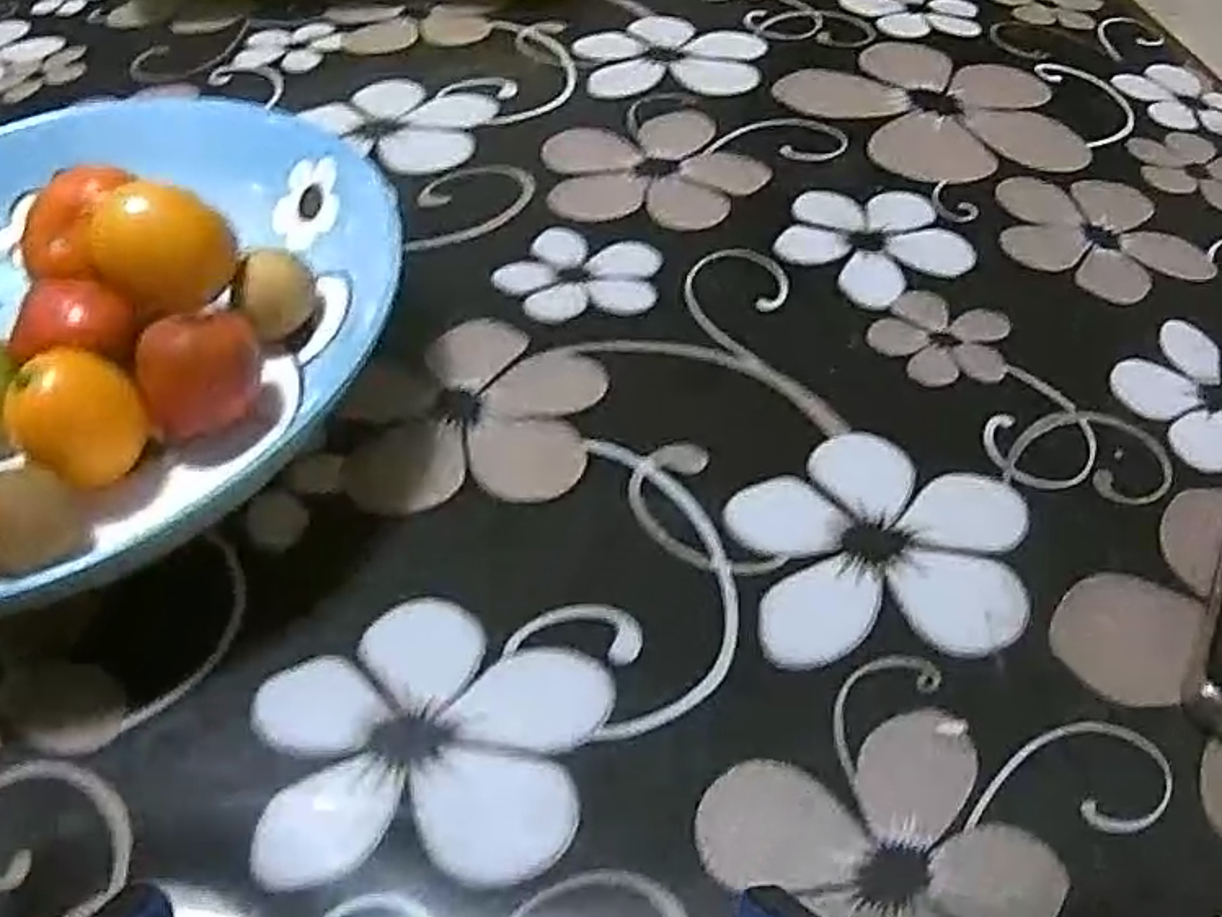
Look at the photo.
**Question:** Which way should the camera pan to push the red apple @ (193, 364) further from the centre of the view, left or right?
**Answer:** right

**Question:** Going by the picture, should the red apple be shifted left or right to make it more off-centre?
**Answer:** left

